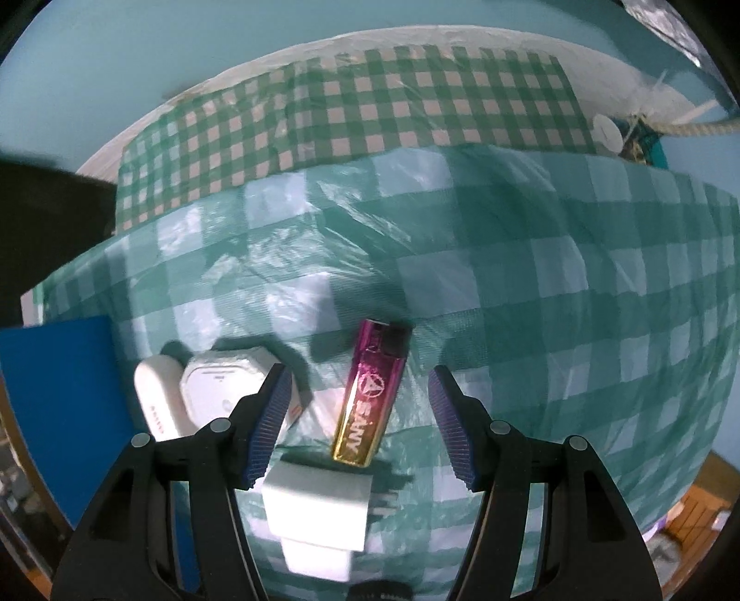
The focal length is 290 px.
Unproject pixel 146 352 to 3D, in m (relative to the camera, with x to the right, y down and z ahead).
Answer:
(-0.149, 0.037, 0.157)

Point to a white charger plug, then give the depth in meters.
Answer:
(319,513), 0.115 meters

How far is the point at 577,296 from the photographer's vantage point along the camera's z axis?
11.6 centimetres

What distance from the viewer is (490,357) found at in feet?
0.41

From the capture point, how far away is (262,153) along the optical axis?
0.47 meters

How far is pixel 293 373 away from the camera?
0.14 metres

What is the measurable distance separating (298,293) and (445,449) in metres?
0.11

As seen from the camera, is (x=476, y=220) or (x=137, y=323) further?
(x=137, y=323)

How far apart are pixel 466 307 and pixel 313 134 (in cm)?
44.7

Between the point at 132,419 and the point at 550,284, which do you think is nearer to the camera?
the point at 550,284

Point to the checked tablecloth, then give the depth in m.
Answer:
(555, 301), 0.119 m

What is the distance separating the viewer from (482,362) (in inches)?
5.01

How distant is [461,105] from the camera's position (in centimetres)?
41.7

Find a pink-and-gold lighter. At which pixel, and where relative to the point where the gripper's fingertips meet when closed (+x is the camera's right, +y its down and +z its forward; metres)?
(372, 393), offset (0.005, 0.007, -0.004)

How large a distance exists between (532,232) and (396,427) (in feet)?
0.39

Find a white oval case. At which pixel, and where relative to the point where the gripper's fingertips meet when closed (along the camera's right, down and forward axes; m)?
(157, 397), offset (-0.118, 0.021, -0.001)

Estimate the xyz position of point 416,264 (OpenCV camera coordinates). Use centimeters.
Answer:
(2.6, -1.6, 12.8)

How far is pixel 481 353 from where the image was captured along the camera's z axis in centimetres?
12.7

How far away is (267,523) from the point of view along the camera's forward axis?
156 mm

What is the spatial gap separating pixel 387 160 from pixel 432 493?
0.18 m

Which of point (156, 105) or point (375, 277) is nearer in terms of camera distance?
point (375, 277)
